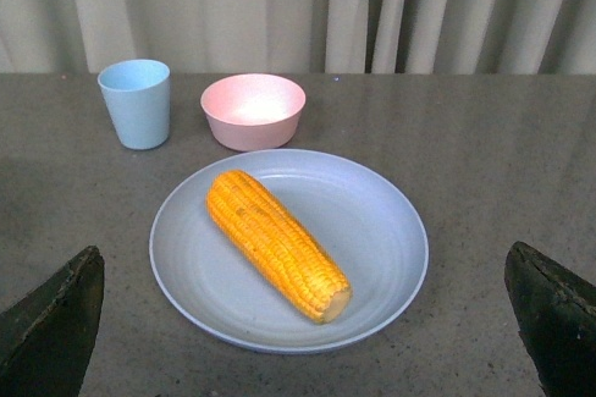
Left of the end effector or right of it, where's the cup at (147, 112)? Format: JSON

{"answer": "left"}

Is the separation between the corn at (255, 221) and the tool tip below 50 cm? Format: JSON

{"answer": true}

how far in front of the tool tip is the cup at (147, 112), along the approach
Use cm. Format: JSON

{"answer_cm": 39.1}

